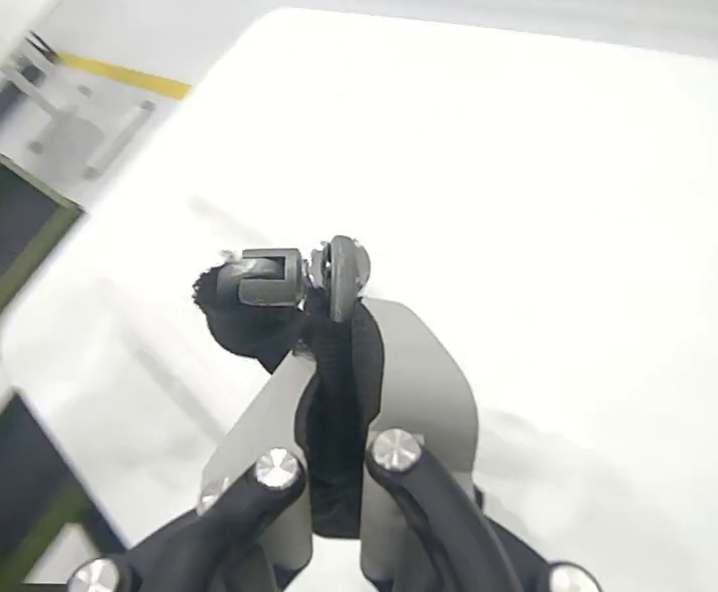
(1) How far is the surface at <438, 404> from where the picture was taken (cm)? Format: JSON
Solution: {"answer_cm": 9.2}
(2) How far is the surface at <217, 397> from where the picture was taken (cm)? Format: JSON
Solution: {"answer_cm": 35.5}
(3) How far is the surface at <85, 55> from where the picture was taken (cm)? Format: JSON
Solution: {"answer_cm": 285.7}
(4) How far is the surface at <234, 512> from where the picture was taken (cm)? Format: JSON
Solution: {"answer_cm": 7.1}
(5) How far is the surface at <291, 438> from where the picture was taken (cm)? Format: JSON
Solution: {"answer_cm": 9.0}
